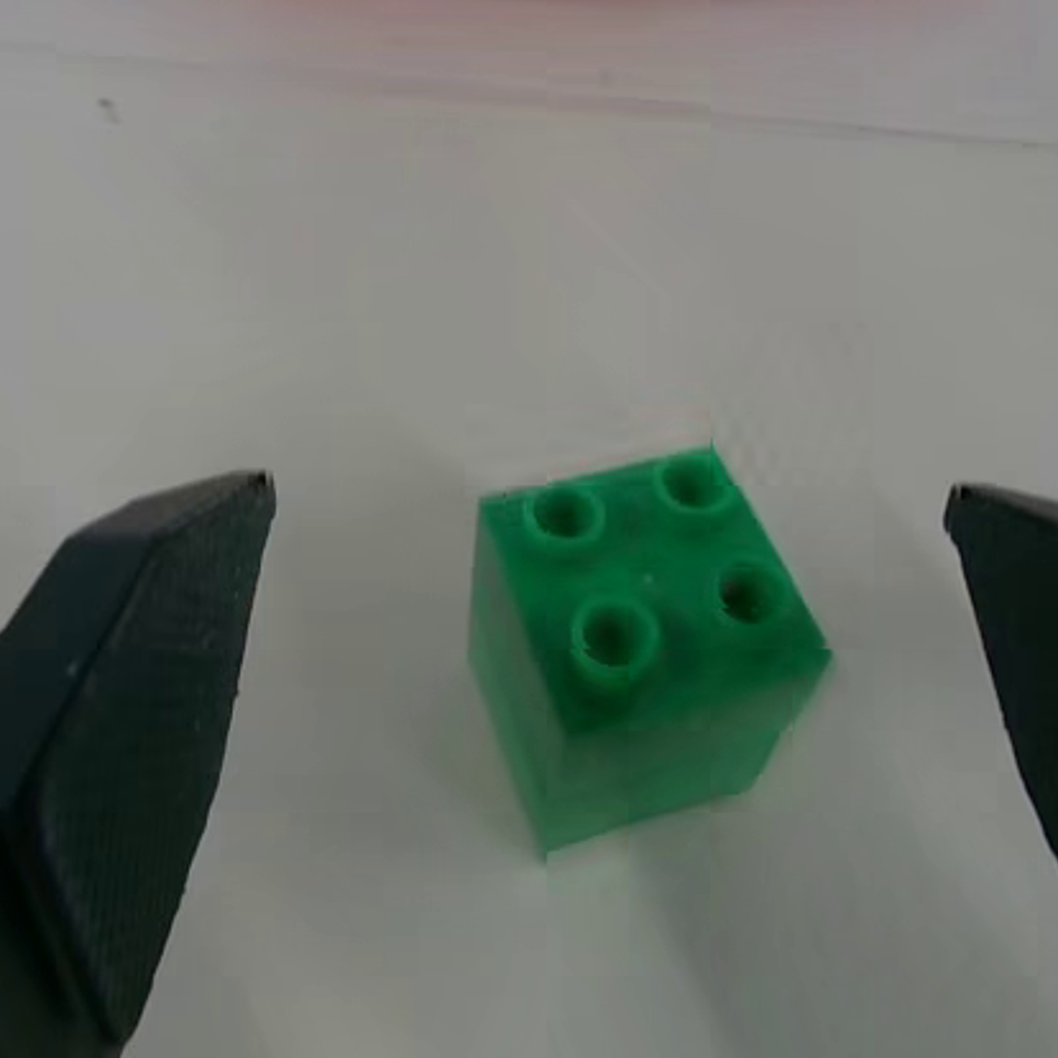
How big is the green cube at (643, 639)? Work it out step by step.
True span ≈ 4.2 cm
Edge pixels: (594, 477), (694, 804)
Span in pixels = √((694 - 594)² + (804 - 477)²) = 342 px
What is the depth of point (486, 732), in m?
0.13
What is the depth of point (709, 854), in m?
0.12
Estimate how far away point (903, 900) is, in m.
0.12
